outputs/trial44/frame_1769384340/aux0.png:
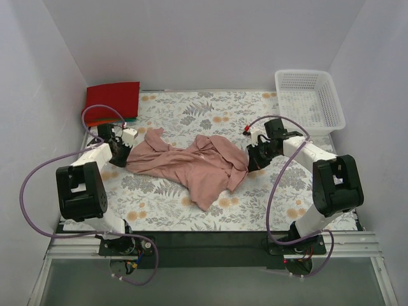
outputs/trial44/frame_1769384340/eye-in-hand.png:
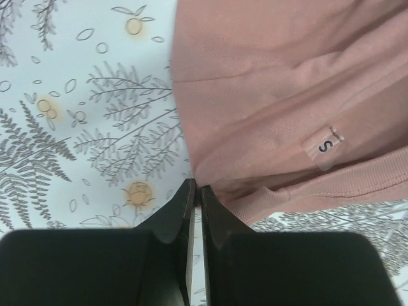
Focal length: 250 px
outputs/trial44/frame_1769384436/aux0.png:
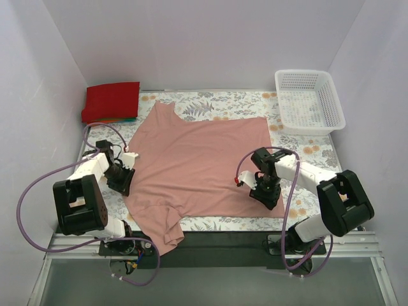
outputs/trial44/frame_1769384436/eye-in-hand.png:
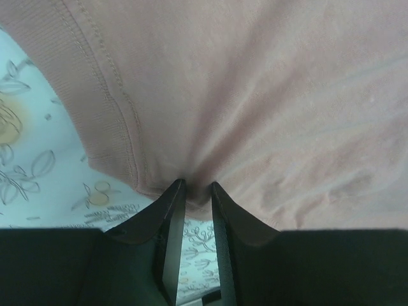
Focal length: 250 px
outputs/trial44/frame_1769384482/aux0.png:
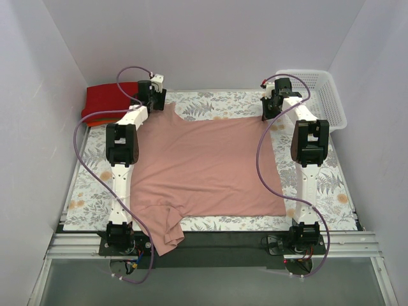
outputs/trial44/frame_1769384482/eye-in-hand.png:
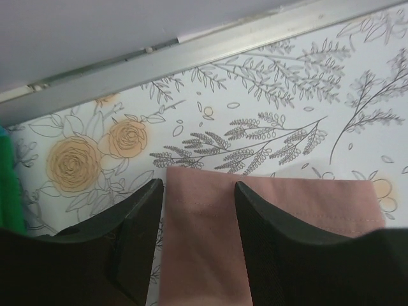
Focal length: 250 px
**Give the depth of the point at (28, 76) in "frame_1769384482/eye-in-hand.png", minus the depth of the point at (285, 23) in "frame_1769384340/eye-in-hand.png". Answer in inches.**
2.2 in.

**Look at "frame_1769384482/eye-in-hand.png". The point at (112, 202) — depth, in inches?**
6.4 in.

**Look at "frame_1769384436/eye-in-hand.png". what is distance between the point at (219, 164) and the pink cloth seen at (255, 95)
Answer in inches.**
1.7 in.

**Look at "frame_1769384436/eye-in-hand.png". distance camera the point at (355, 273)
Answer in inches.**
1.2 in.

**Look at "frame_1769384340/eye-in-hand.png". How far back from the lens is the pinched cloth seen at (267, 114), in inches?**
5.4 in.

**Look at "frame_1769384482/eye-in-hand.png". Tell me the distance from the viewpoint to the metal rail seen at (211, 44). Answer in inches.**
6.9 in.

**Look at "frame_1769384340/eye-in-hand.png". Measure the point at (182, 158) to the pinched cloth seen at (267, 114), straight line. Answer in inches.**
2.3 in.

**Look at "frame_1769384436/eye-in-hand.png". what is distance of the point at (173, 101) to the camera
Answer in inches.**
4.6 in.

